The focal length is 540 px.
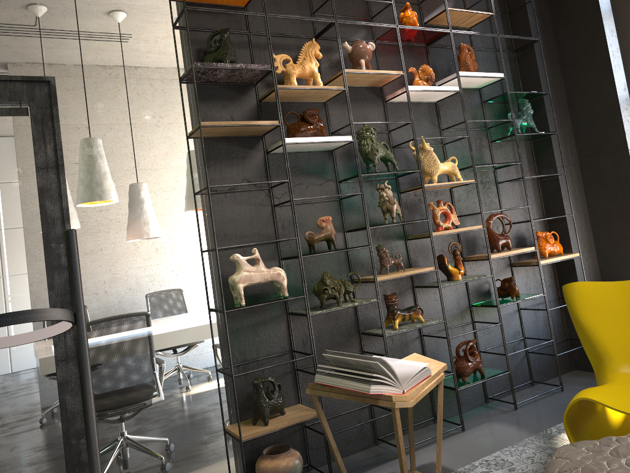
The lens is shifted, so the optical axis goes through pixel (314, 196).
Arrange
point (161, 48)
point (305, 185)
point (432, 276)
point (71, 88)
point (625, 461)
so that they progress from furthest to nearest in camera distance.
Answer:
point (432, 276) → point (305, 185) → point (161, 48) → point (71, 88) → point (625, 461)

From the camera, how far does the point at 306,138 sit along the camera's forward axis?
3288 mm

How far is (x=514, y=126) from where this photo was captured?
13.7ft

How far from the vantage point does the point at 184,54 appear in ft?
11.0

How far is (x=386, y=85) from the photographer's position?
157 inches

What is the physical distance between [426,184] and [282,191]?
0.99 meters

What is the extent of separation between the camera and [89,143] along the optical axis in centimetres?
300

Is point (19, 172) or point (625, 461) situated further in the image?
point (19, 172)

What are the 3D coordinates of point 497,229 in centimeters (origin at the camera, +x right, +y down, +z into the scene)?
(145, 26, 432)

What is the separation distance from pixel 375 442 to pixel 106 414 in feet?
5.52

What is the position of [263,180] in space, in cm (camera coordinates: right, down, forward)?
(-32, -11, 340)

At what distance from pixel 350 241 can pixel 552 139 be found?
2.09 metres

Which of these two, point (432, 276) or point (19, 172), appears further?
point (432, 276)

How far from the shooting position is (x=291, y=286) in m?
3.39

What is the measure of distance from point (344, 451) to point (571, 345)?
2269mm

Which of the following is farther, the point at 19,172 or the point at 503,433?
the point at 503,433

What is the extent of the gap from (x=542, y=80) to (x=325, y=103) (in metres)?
2.06

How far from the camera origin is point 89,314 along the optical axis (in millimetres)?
2874

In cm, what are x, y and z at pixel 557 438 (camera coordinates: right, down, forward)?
(142, 141, 319)

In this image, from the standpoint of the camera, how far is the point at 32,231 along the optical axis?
9.27 ft

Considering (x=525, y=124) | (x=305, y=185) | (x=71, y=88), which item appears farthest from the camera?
(x=525, y=124)

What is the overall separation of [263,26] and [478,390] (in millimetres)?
2987

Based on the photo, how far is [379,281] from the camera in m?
3.38
